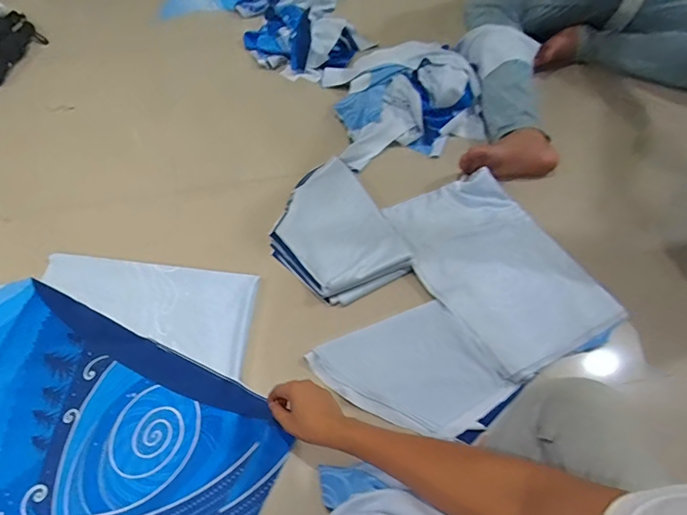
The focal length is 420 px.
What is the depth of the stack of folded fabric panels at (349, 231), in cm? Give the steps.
Endpoints: (300, 181), (378, 288)
Actual span ~ 26.4 cm
Apparent span = sqrt((378 - 300)**2 + (288 - 181)**2) = 132 px
Depth = focal length * actual span / apparent span = 420 * 26.4 / 132 = 84.0 cm
